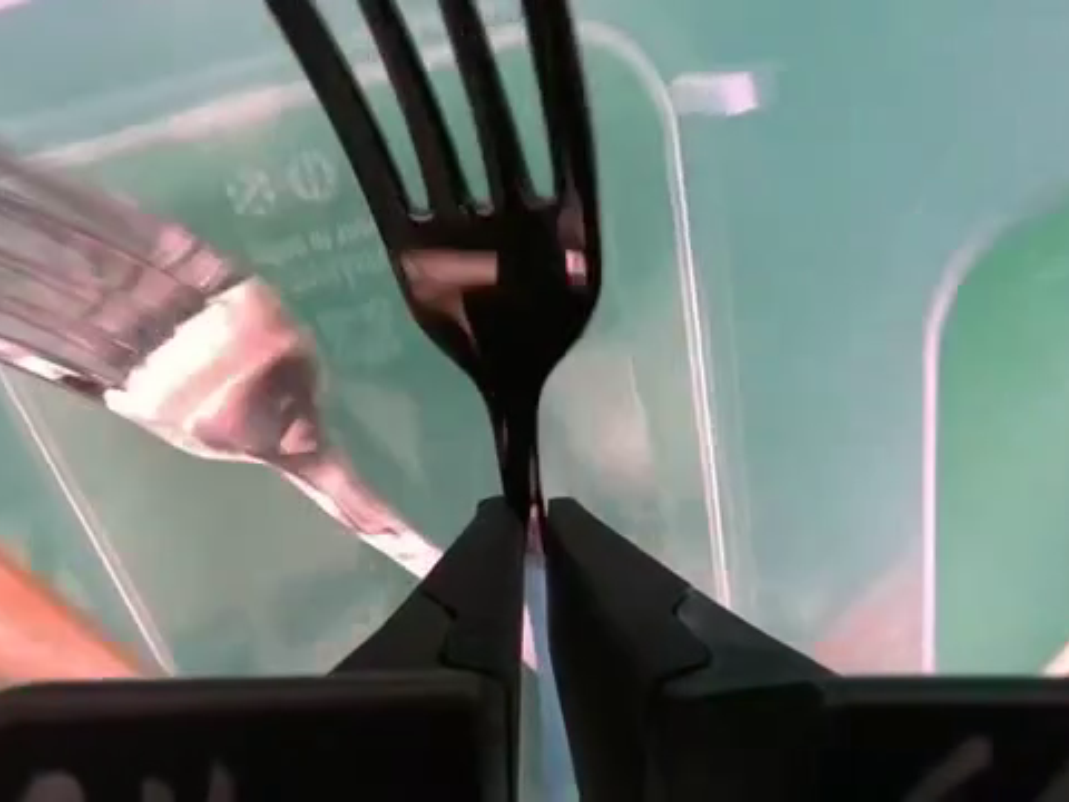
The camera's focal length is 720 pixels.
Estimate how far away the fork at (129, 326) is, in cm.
14.7
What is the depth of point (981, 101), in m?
0.157
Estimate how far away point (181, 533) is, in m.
0.157
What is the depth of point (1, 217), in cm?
13.7
